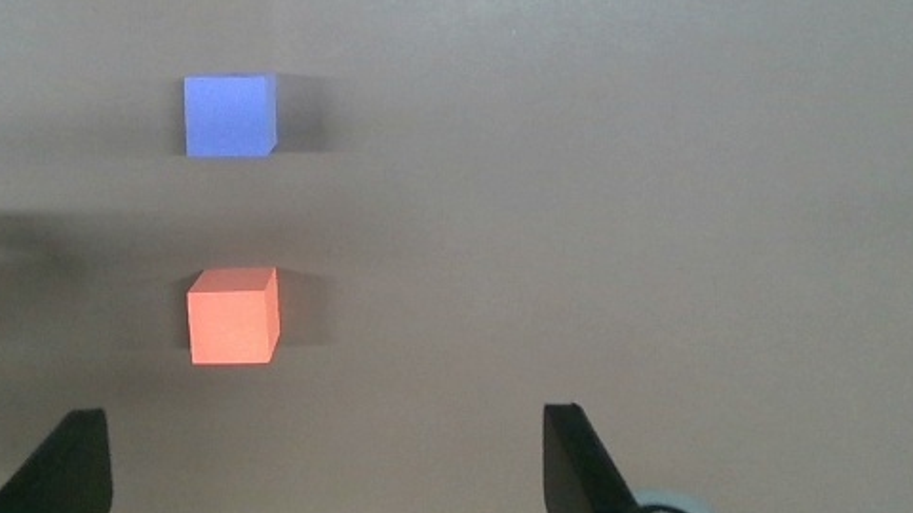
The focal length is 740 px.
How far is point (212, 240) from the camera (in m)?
0.630
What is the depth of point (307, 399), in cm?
65.4
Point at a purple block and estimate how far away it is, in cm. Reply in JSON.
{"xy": [231, 114], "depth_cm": 54.7}
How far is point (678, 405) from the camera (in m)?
0.646
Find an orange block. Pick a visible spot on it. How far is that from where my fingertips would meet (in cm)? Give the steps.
Where the fingertips would meet: pixel (327, 418), depth: about 16.4 cm
Orange block: pixel (234, 314), depth: about 57.7 cm
Ahead = object depth - fingertip depth = 57.7 - 16.4 = 41.3 cm
Right of the fingertips: about -10.0 cm
Down from the fingertips: about 6.8 cm
Total distance = sqrt(ahead^2 + right^2 + down^2) = sqrt(41.3^2 + (-10.0)^2 + 6.8^2) = 43.0 cm
